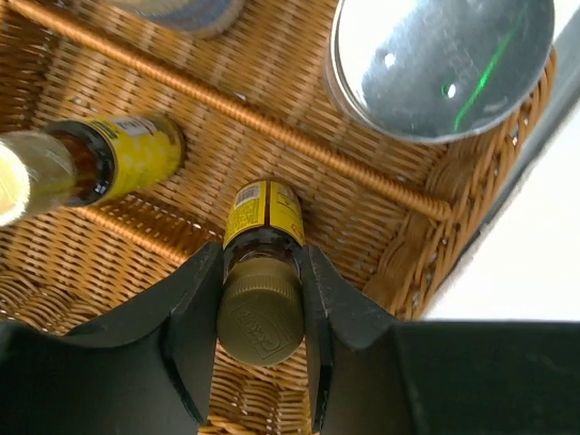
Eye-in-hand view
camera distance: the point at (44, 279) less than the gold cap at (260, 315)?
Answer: no
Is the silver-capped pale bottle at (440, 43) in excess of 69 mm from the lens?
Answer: yes
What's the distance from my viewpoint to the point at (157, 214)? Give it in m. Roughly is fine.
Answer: 0.26 m
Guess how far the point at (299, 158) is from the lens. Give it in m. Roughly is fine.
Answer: 0.27 m
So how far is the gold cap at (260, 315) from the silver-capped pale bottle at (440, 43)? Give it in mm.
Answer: 88 mm
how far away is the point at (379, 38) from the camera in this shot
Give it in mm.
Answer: 111 mm
